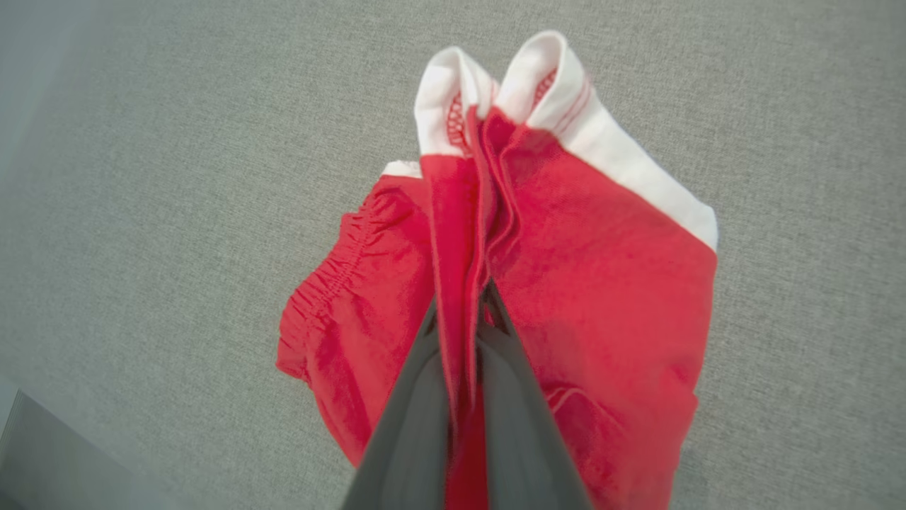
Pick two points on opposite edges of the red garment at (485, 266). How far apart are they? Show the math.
Physical size ≈ 15.8 cm
Opposite edges: (368, 197), (693, 389)
Apparent size = √((693 - 368)² + (389 - 197)²) = 377 px
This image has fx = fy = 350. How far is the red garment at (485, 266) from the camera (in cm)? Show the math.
Depth = focal length × physical size / apparent size = 350 × 15.8 / 377 = 14.7 cm
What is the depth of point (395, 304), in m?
0.14
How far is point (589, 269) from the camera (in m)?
0.14
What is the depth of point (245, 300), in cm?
21.1
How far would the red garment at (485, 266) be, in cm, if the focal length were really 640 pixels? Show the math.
Depth = focal length × physical size / apparent size = 640 × 15.8 / 377 = 26.8 cm
